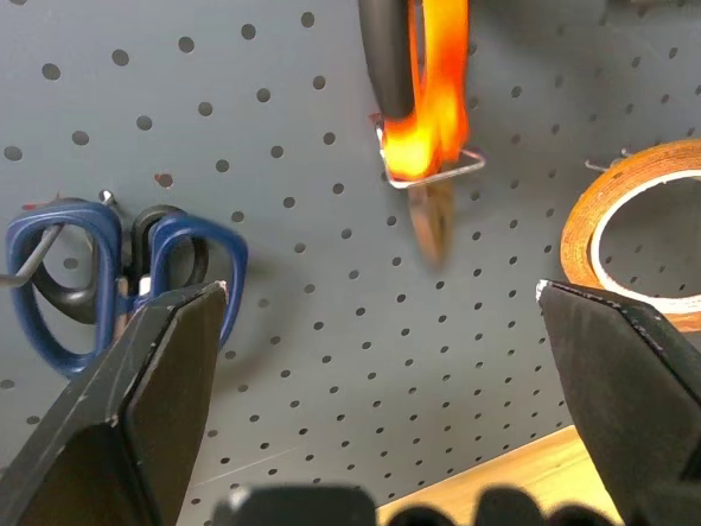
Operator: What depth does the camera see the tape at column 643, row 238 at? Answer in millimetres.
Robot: 328 mm
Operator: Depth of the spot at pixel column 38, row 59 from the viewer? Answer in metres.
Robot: 0.177 m
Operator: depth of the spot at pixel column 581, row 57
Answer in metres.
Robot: 0.255 m
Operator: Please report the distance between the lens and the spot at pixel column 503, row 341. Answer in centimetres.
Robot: 33.4 cm
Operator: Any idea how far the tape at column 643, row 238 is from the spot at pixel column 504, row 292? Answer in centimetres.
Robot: 11.2 cm
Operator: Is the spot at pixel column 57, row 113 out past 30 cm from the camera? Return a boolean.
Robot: false
